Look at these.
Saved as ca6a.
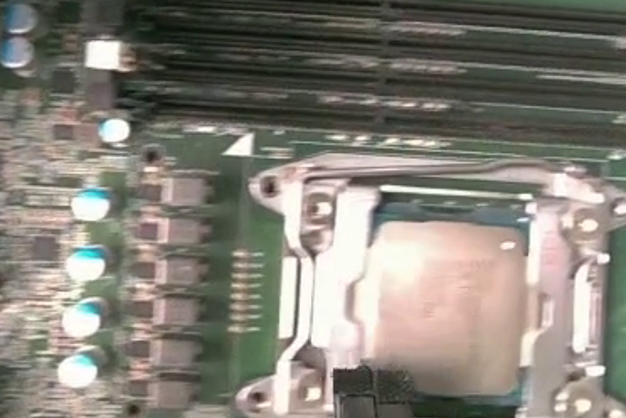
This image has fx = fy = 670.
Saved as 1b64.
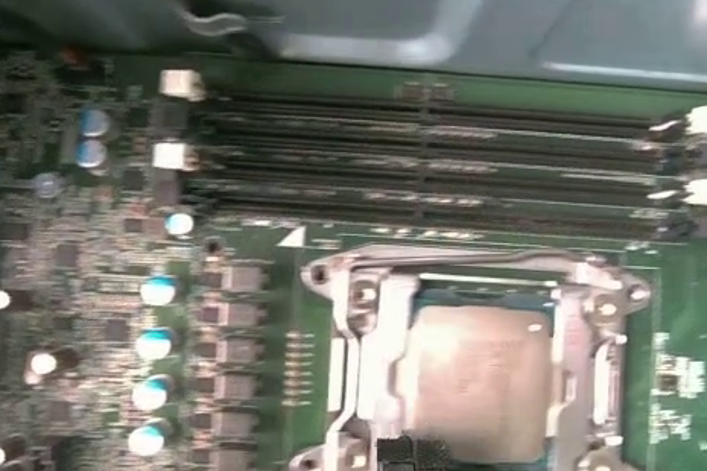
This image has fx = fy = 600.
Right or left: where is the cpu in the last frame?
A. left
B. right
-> B
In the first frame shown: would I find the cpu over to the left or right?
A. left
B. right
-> B
